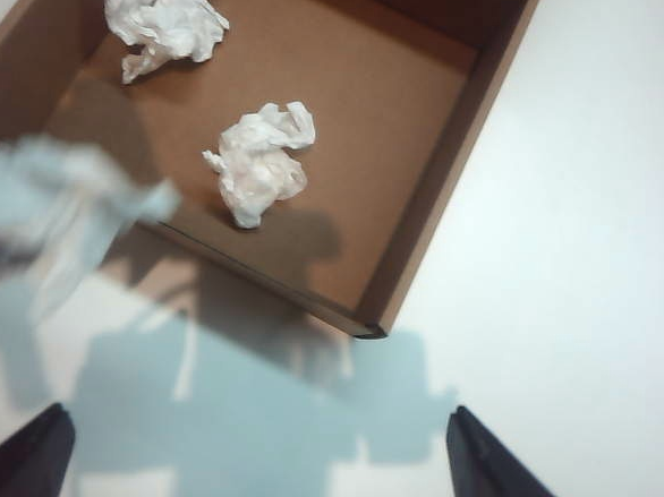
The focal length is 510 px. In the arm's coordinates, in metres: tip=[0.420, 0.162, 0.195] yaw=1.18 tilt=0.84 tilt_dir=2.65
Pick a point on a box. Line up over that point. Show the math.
Box: pixel (393, 44)
Spot straight below the gripper: (256, 391)
Offset right in the picture: about 0.070 m
Offset up in the picture: about 0.192 m
Picture right, in the arm's axes = (cos(yaw), sin(yaw)) = (cos(1.18), sin(1.18)) = (0.381, 0.925)
Picture up, in the arm's axes = (-sin(yaw), cos(yaw)) = (-0.925, 0.381)
Move = offset right * picture right + offset up * picture up = 0.070 * (0.381, 0.925) + 0.192 * (-0.925, 0.381) = (-0.151, 0.138) m
Goal = tip + move = (0.420, 0.162) + (-0.151, 0.138) = (0.269, 0.300) m
Distance to move = sqrt((-0.151)^2 + 0.138^2) = 0.205 m
Lined up before moving (within 0.02 m)? 0.205 >= 0.02, so no
